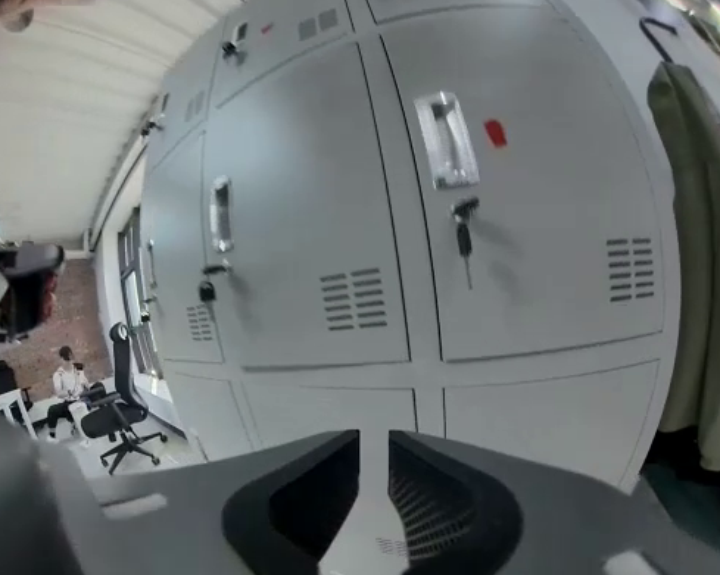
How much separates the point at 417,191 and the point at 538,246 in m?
0.123

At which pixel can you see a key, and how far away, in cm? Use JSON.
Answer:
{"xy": [463, 227], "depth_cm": 17.9}

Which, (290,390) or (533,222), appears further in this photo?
(290,390)

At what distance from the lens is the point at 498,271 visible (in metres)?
0.183

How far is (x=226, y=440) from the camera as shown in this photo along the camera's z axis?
1.121ft

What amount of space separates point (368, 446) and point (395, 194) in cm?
29.3

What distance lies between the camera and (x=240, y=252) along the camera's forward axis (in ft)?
0.940

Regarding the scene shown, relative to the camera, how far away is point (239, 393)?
1.015ft

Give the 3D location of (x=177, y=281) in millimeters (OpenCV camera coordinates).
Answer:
(-340, -20, 353)

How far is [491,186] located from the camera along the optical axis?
0.595ft

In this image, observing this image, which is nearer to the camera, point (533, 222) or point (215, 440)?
point (533, 222)

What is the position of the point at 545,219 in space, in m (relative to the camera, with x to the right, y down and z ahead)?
(0.166, -0.067, 0.165)

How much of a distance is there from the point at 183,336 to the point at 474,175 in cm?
51.5

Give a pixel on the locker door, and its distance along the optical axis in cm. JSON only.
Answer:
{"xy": [510, 196], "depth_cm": 17.6}

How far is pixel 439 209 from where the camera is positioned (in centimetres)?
19.9

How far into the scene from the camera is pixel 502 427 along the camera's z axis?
0.183m

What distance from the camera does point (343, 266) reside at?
23.5cm

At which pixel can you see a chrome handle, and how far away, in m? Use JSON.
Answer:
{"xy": [440, 136], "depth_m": 0.194}

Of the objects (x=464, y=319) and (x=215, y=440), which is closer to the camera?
(x=464, y=319)

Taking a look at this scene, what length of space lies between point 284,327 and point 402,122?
0.873 feet
